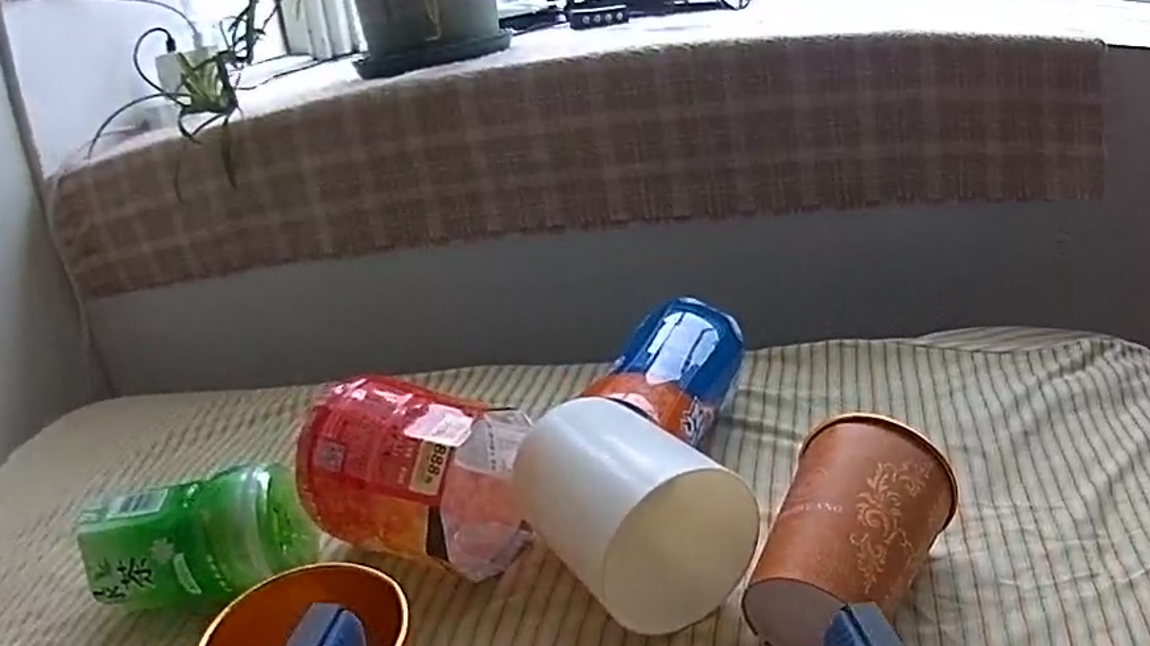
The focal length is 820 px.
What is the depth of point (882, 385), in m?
0.446
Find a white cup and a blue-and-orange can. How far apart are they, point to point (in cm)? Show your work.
White cup: at (650, 524), depth ≈ 29.1 cm
Blue-and-orange can: at (679, 368), depth ≈ 39.8 cm
Gap in the image plane ≈ 6.4 cm
Depth gap = 39.8 - 29.1 = 10.7 cm
Straight-line distance = sqrt(gap in the image plane^2 + depth gap^2) = sqrt(6.4^2 + 10.7^2) = 12.5 cm
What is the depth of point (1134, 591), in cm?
28.1
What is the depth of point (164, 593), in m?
0.347
